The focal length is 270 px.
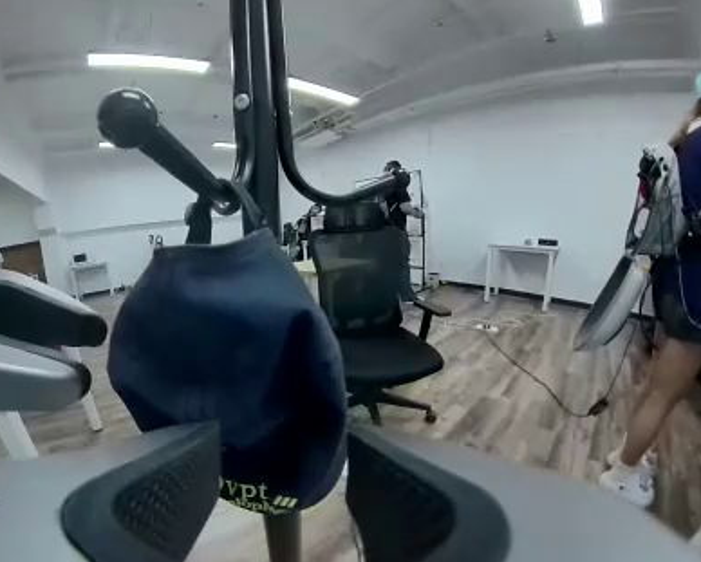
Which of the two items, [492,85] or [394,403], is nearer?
[394,403]

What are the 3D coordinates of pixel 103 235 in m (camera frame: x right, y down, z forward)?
(-4.916, -1.017, 4.041)

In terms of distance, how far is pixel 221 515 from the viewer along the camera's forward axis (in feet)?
2.472

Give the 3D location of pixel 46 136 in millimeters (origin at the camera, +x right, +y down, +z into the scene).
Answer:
(-5236, -2837, 2631)

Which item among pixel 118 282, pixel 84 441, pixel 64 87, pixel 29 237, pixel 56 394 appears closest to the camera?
pixel 56 394

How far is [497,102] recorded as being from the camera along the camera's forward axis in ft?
11.274

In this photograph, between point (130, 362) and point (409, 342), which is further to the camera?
point (409, 342)

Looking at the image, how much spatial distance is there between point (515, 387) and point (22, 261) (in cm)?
695.4

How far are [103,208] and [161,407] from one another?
6416 mm

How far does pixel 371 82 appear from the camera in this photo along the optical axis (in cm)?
423.3

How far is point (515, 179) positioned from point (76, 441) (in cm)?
509.6

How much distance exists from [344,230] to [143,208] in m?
5.583

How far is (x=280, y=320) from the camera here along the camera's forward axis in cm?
10.0

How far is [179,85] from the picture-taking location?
325.4 centimetres

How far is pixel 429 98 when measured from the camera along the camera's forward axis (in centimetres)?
385.6

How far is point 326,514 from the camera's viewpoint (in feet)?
2.879

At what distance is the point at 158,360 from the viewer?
9.6 centimetres

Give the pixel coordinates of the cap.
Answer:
(228, 364)
